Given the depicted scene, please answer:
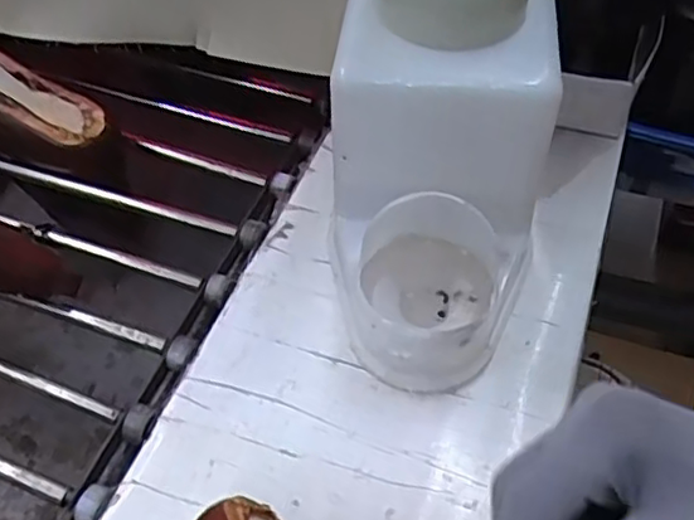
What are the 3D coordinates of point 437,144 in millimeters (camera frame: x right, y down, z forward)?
(55, -70, 449)

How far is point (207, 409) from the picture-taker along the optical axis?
0.465m

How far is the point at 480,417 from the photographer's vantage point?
18.00 inches

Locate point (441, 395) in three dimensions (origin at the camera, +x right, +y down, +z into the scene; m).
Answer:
(0.059, 0.085, 0.466)

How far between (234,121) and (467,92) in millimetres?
327

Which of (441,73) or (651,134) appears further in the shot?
(651,134)

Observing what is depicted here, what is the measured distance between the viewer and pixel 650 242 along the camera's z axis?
1.410m

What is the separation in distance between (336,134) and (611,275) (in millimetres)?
1146

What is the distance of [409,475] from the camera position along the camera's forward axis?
0.436m

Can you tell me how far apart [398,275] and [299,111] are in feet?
0.832

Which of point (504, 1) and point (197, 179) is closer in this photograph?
point (504, 1)

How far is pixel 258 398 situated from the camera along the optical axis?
47.0cm

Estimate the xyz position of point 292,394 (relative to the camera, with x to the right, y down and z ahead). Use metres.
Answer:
(-0.034, 0.085, 0.470)

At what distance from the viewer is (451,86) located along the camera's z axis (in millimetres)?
416

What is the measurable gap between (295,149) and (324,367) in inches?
9.88

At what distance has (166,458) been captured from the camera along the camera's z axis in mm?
442

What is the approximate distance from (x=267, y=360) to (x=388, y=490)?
115 mm

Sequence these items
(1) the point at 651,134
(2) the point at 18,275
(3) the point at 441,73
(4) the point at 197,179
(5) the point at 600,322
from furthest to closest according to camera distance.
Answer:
1. (5) the point at 600,322
2. (1) the point at 651,134
3. (4) the point at 197,179
4. (2) the point at 18,275
5. (3) the point at 441,73

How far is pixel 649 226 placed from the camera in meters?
1.376

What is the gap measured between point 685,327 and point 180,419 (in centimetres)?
85.4

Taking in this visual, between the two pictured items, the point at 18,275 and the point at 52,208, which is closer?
the point at 18,275

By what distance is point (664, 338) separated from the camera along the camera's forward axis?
108.4cm

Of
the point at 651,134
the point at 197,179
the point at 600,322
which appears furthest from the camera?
the point at 600,322
